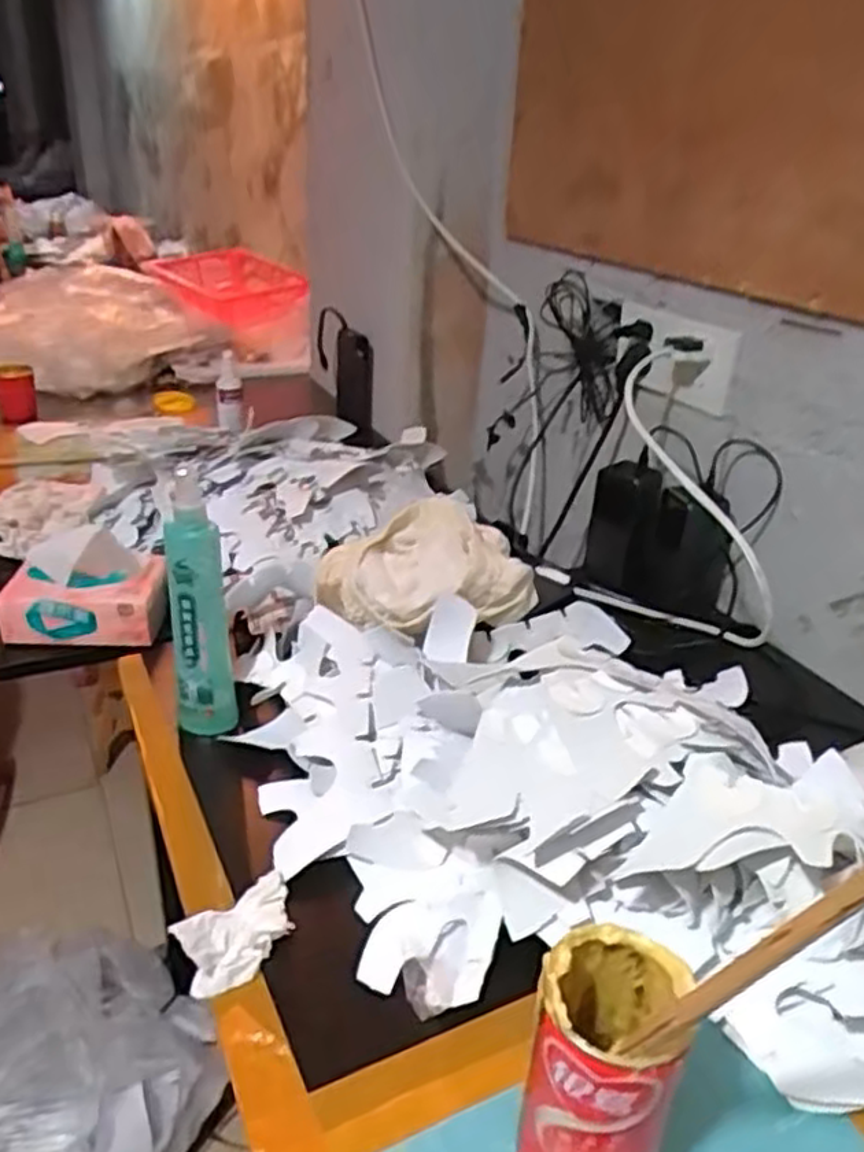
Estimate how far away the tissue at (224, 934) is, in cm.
51.0
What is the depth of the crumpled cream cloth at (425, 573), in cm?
80.6
